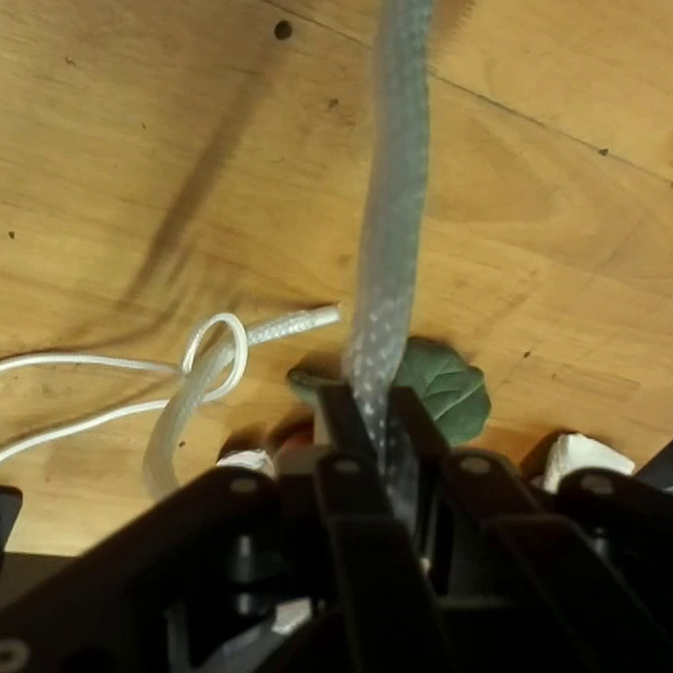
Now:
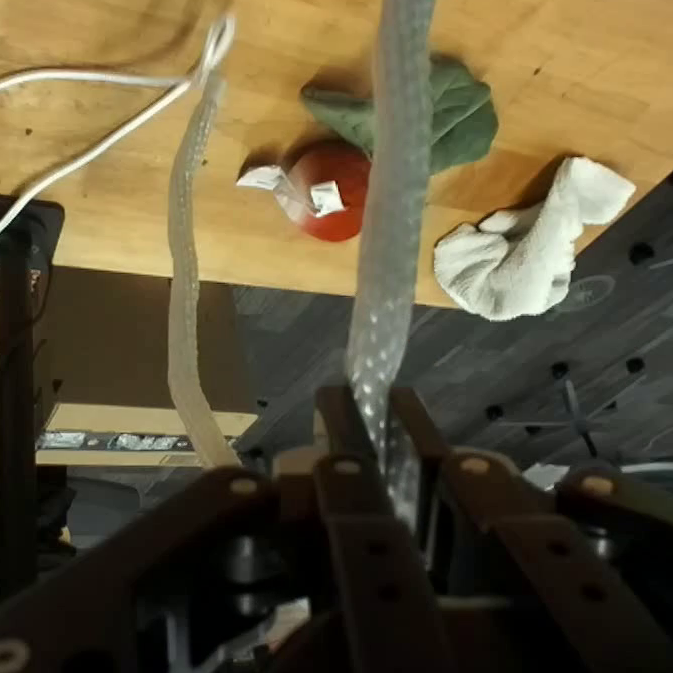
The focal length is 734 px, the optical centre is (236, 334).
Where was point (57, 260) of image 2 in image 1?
[10, 547]
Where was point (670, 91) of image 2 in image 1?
[659, 371]
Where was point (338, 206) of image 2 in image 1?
hidden
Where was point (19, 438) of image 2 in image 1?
out of view
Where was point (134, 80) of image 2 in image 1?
[109, 362]
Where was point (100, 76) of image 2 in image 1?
[73, 360]
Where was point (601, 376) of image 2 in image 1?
hidden
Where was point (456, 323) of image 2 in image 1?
hidden
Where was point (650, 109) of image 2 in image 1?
[640, 388]
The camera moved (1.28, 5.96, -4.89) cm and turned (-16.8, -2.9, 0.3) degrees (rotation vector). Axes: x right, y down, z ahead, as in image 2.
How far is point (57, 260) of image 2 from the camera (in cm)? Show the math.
Match in image 1: (10, 547)
Lens distortion: small
Without the rotation = (10, 547) rotated by (16.8, 2.9, -0.3) degrees = (59, 326)
Parallax in y = 326 - 260 = 66 px
Pixels from centre = 326 - 334 = -8 px
Depth = (focal length × move down - pixels from centre × move ahead) / parallax = (734 × 5.96 - (-8) × (-4.89)) / 66 = (4374.64 - 39.12) / 66 = 4335.52 / 66 = 65.7 cm
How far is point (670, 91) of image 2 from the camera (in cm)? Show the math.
Match in image 1: (659, 371)
Lens distortion: small
Without the rotation = (659, 371) rotated by (16.8, 2.9, -0.3) degrees = (724, 147)
Parallax in y = 147 - 91 = 56 px
Pixels from centre = 147 - 334 = -187 px
Depth = (focal length × move down - pixels from centre × move ahead) / parallax = (734 × 5.96 - (-187) × (-4.89)) / 56 = (4374.64 - 914.43) / 56 = 3460.21 / 56 = 61.8 cm
